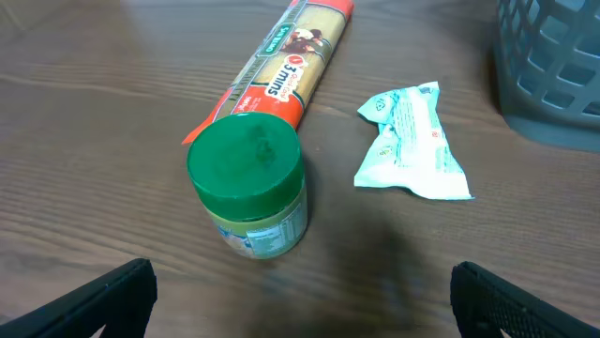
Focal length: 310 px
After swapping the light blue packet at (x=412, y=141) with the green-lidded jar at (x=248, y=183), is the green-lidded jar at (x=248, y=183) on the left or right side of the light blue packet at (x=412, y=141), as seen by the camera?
Right
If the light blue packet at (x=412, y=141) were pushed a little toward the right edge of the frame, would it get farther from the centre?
Yes
